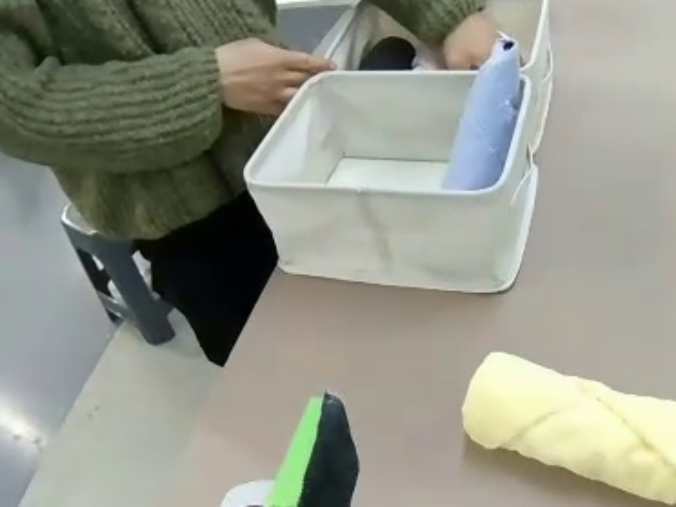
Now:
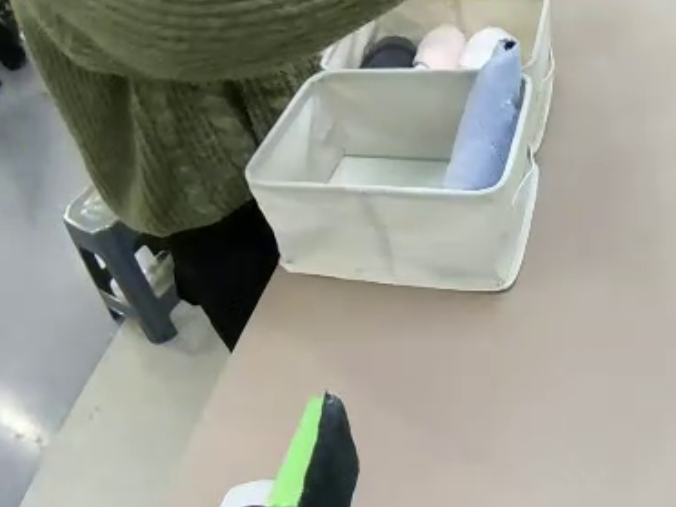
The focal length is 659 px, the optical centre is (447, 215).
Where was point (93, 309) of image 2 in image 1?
[91, 311]
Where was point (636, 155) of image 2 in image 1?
[636, 156]
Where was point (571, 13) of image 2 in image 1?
[570, 14]
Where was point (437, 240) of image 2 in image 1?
[436, 241]
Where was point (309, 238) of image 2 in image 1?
[308, 240]
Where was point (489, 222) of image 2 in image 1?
[488, 222]
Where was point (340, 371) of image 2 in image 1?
[339, 371]
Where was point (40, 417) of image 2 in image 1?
[38, 418]
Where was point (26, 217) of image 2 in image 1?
[24, 218]
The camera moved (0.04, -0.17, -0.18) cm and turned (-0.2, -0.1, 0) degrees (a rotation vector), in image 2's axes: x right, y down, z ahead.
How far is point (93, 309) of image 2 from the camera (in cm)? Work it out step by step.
Match in image 1: (91, 311)
Lens distortion: too large to triangulate
Depth by eye ≈ 186.7 cm
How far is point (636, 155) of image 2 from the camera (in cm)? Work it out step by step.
Match in image 1: (636, 156)
Lens distortion: small
Corrected for the turn = (636, 156) rotated by (0.2, 0.1, 0) degrees = (637, 154)
Disparity in x = 637 - 636 = 1 px, too small to triangulate
Depth by eye ≈ 90.4 cm
